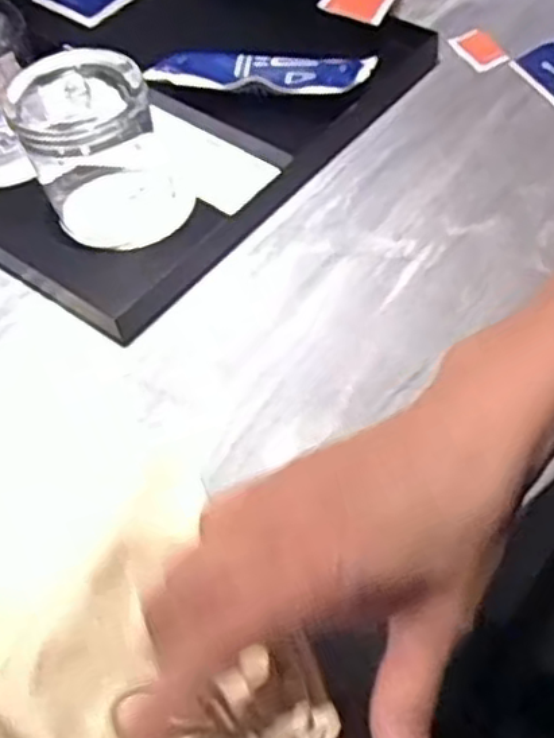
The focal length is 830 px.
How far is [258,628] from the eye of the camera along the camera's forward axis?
9.22 inches

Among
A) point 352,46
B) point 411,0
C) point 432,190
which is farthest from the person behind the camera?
point 411,0

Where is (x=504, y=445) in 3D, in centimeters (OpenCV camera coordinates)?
(7.1, 2.4, 25.1)

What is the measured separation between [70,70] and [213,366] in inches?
7.73

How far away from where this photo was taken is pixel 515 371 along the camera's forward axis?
0.270m

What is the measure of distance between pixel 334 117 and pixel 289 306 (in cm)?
14.4

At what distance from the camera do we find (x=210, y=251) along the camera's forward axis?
1.648ft

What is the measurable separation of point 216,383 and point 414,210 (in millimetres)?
170

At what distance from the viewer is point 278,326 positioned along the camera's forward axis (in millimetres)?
469

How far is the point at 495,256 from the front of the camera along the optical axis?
0.488 metres

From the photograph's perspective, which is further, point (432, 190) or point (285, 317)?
point (432, 190)

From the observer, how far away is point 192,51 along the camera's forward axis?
0.609 m

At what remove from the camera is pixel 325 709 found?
0.868ft

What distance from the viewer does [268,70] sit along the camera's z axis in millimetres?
589

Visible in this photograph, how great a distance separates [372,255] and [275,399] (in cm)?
11.7

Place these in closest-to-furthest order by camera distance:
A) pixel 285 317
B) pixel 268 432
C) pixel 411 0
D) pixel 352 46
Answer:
pixel 268 432 < pixel 285 317 < pixel 352 46 < pixel 411 0

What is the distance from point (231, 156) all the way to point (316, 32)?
0.124 metres

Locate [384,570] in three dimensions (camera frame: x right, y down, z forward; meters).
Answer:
(0.032, 0.060, 0.240)

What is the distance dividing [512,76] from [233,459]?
35.7cm

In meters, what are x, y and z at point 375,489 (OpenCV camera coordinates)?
(0.031, 0.037, 0.251)

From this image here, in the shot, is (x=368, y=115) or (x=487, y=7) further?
(x=487, y=7)

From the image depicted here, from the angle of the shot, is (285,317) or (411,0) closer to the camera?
(285,317)

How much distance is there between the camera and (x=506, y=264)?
1.582 feet
